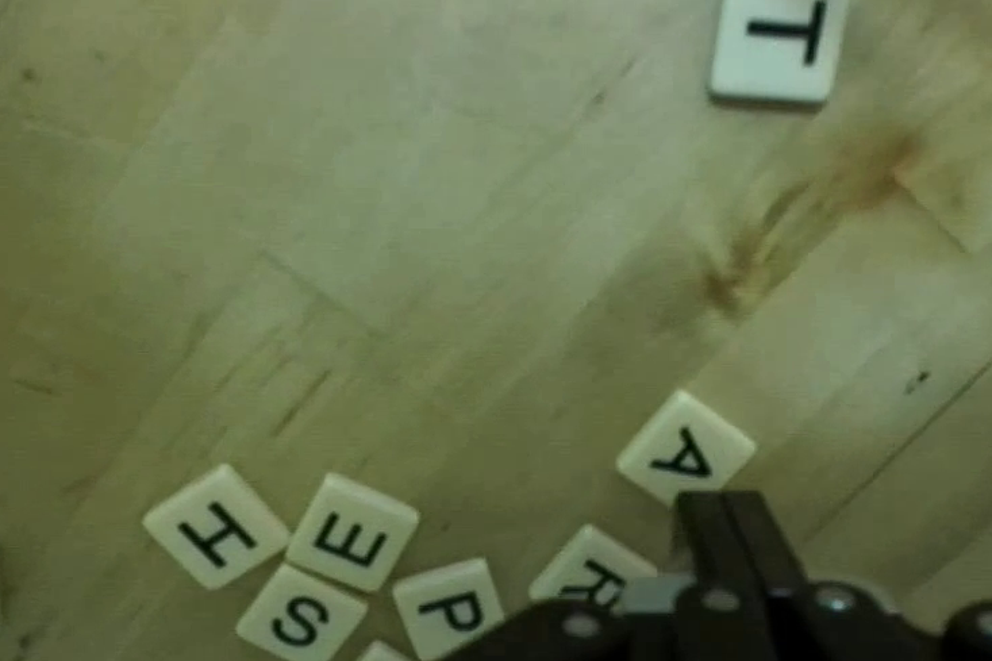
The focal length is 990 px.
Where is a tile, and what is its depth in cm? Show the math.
Position in the image: (356, 527)
Edges: (306, 513), (399, 557)
Size in the image = sqrt((399 - 306)^2 + (557 - 513)^2) = 103 px
Physical size ≈ 1.9 cm
Distance from the camera = focal length * physical size / size in the image = 990 * 1.9 / 103 = 18.3 cm
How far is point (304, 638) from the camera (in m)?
0.191
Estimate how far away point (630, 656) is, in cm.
12.3
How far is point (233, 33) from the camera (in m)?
0.143
